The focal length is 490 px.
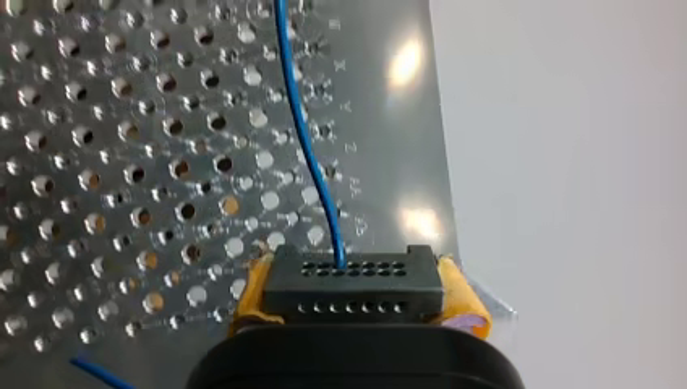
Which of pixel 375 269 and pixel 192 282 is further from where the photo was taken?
pixel 192 282

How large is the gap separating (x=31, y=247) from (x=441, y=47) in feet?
0.72

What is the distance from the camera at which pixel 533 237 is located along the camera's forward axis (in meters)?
0.27

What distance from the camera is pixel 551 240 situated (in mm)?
274

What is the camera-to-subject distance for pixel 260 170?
237 mm

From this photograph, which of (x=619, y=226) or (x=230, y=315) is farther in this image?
(x=619, y=226)

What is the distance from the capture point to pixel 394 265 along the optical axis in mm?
119

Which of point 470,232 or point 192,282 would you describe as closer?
point 192,282

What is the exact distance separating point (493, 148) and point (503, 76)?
0.04 m

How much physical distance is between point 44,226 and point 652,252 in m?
0.32

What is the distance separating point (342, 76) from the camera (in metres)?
0.24

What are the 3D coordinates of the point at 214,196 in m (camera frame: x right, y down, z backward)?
(-0.063, -0.005, -0.234)

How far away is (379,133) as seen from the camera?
0.24 m

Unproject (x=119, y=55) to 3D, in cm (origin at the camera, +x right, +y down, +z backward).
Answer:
(-10.5, -7.0, -22.7)

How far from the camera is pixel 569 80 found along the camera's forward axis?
0.27 meters

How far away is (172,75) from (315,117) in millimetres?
69

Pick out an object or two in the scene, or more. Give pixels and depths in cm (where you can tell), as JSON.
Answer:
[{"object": "blue cable", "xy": [310, 159]}, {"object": "black connector", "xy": [354, 279], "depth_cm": 11.2}, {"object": "perforated table", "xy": [122, 162], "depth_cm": 22.7}]

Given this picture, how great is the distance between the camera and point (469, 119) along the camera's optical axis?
0.26 m
